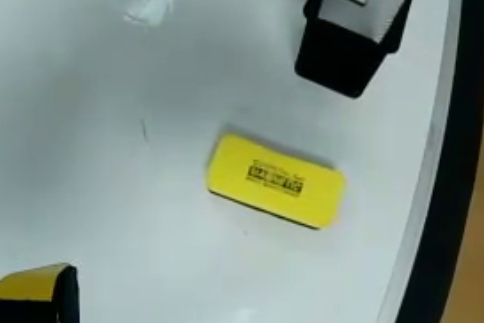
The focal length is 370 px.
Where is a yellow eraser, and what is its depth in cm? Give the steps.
Position in the image: (254, 174)
Endpoints: (211, 159), (337, 204)
Apparent size = √((337 − 211)² + (204 − 159)²) = 134 px
True size ≈ 10.9 cm
Depth = focal length × true size ÷ apparent size = 370 × 10.9 ÷ 134 = 30.1 cm
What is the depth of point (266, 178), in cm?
29.9
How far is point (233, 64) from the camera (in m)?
0.37
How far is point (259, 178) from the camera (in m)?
0.30
